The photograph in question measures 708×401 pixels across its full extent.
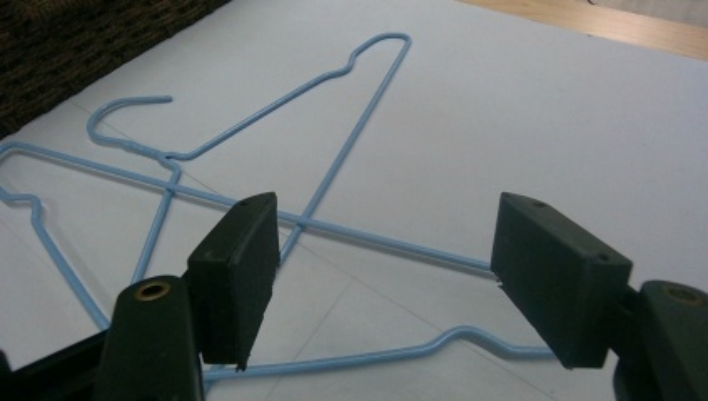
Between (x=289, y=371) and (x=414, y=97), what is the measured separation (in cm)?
20.8

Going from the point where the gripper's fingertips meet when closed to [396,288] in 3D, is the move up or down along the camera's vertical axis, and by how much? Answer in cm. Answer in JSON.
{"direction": "down", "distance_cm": 4.0}

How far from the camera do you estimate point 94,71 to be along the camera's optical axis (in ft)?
1.00

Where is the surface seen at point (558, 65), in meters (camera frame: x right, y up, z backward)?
(0.167, 0.109, -0.293)

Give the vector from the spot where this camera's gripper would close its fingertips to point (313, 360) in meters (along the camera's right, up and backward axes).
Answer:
(-0.028, -0.070, -0.061)

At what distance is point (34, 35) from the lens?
26.6cm

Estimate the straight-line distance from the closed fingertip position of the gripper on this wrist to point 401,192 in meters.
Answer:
0.12

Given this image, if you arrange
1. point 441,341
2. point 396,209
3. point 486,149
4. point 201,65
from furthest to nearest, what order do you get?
point 201,65 > point 486,149 > point 396,209 > point 441,341

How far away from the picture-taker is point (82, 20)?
0.28 meters

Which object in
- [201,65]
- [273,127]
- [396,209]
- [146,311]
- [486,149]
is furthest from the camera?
[201,65]

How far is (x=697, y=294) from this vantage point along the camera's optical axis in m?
0.07

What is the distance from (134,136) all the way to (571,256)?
0.29 meters

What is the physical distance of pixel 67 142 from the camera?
27.0 centimetres

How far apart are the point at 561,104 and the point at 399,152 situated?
0.425 feet

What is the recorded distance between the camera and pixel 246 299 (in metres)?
0.07

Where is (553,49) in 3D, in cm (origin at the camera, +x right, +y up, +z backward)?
(17.0, 12.8, -30.6)

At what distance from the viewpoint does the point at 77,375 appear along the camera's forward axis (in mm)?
61

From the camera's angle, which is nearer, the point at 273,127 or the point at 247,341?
the point at 247,341

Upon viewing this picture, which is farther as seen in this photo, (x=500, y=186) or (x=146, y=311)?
(x=500, y=186)

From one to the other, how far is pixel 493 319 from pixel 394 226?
7.2 centimetres

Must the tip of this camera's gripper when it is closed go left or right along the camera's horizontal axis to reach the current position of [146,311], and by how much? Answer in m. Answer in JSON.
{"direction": "left", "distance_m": 0.044}

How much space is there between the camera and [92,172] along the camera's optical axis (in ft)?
0.82

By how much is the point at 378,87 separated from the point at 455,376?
21.2 centimetres

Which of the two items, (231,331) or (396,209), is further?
(396,209)

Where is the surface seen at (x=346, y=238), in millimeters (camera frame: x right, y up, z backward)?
(-4, -22, -211)

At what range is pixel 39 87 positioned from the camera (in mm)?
279

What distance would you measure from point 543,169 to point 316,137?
15.3 centimetres
